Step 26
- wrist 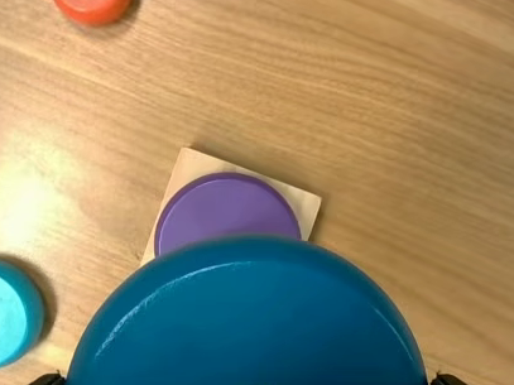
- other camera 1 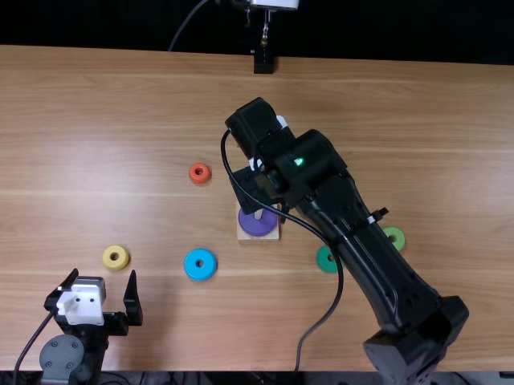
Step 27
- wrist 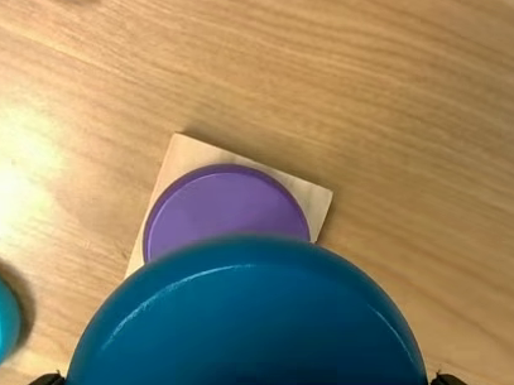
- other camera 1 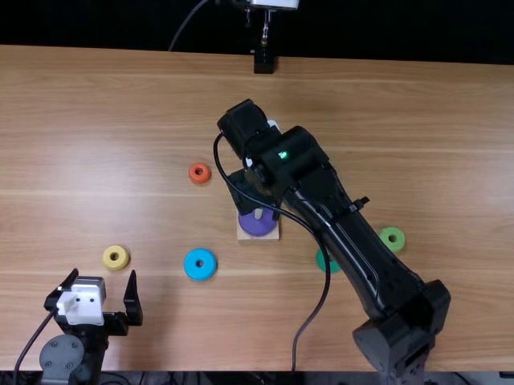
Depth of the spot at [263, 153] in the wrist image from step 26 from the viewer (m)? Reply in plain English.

Approximately 0.291 m.

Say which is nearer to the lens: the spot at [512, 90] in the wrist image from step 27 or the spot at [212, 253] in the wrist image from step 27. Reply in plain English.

The closer one is the spot at [212, 253] in the wrist image from step 27.

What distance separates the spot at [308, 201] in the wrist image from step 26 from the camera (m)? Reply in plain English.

Roughly 0.274 m.

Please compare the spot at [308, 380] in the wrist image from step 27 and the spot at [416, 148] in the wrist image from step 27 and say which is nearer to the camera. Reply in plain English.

the spot at [308, 380] in the wrist image from step 27

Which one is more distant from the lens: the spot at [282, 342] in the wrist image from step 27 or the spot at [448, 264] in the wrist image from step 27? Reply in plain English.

The spot at [448, 264] in the wrist image from step 27 lies farther out.

